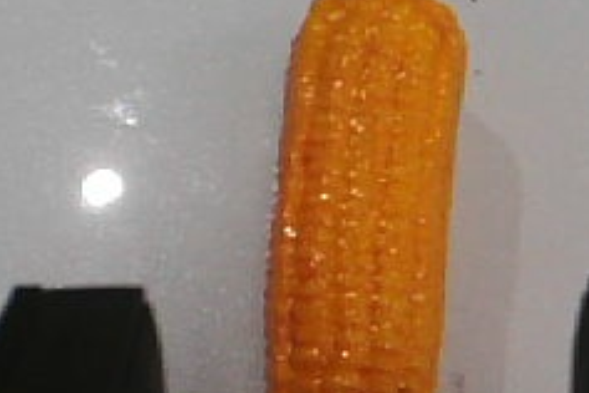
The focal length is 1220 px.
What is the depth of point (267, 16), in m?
0.367
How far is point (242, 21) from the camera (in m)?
0.367
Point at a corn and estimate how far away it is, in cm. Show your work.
Location: (381, 50)
Endpoints: (272, 251), (443, 266)
Span in the image = sqrt((443 - 272)^2 + (266 - 251)^2) = 172 px
Actual span ≈ 3.9 cm
Depth = focal length * actual span / span in the image = 1220 * 3.9 / 172 = 27.7 cm
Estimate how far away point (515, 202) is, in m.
0.323
